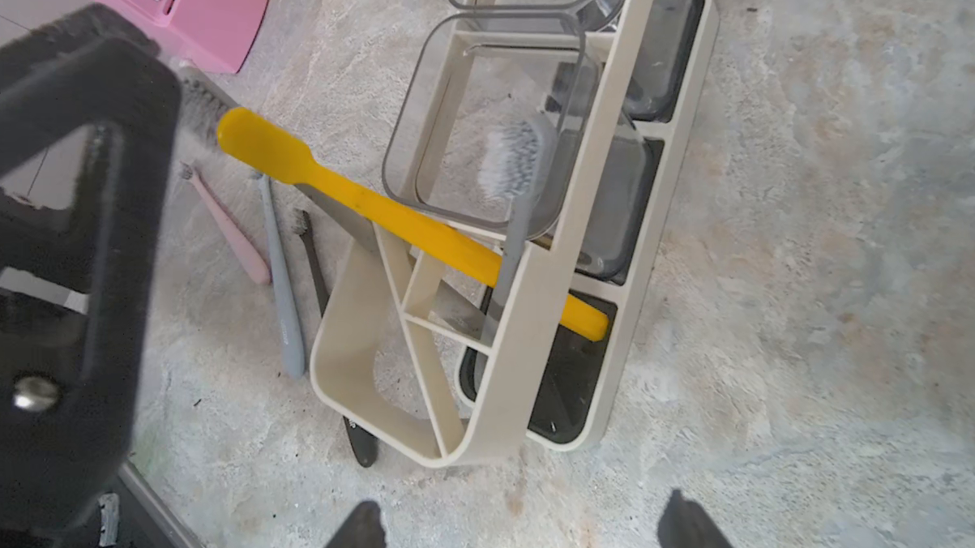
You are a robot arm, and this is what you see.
1. Does the pink toothbrush at (254, 263) lie on the left-hand or right-hand side of the gripper?
Left.
2. remaining gripper advance to the long yellow plastic toothbrush at (254, 139)?
About 7.7 centimetres.
3. How far ahead of the fingertips, along the gripper's axis, is the pink toothbrush at (254, 263)?
About 30.3 centimetres.
4. how far is the long yellow plastic toothbrush at (254, 139) off the gripper centerline, left or right?
Left: 7.4 centimetres.
